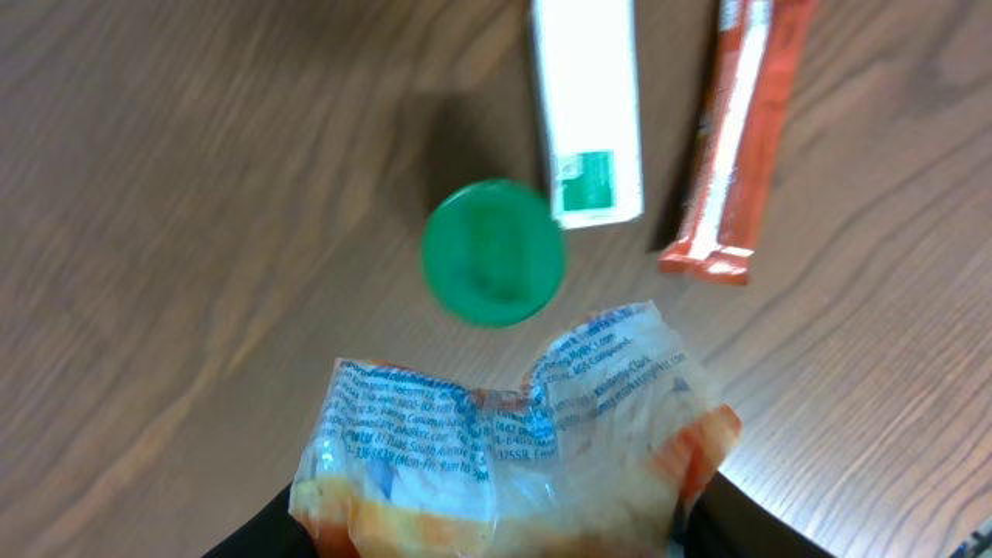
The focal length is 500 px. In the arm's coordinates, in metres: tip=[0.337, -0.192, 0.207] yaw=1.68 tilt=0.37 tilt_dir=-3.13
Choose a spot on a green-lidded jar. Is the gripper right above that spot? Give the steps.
Green-lidded jar: pixel (493, 239)
Going straight down, the gripper lands at: (478, 312)
Error right in the picture: about 0.005 m
Error up in the picture: about 0.044 m
Picture right, in the arm's axes = (cos(yaw), sin(yaw)) = (cos(1.68), sin(1.68)) = (-0.109, 0.994)
Picture up, in the arm's axes = (-sin(yaw), cos(yaw)) = (-0.994, -0.109)
Move = error right * picture right + error up * picture up = 0.005 * (-0.109, 0.994) + 0.044 * (-0.994, -0.109) = (-0.044, 0.000) m
Goal = tip + move = (0.337, -0.192) + (-0.044, 0.000) = (0.293, -0.192) m
Length of the move = sqrt((-0.044)^2 + 0.000^2) = 0.044 m
Lined up (within 0.02 m)? 0.044 >= 0.02, so no
